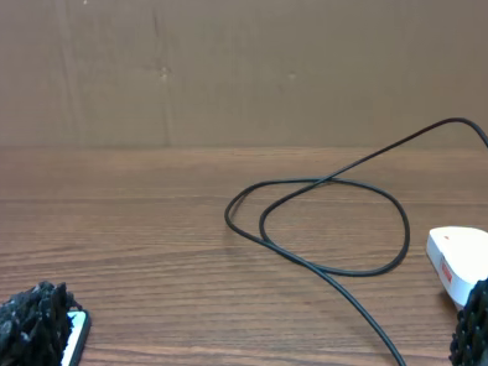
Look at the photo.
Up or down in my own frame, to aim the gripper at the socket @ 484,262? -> down
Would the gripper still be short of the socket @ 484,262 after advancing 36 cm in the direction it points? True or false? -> false
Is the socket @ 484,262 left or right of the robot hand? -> right
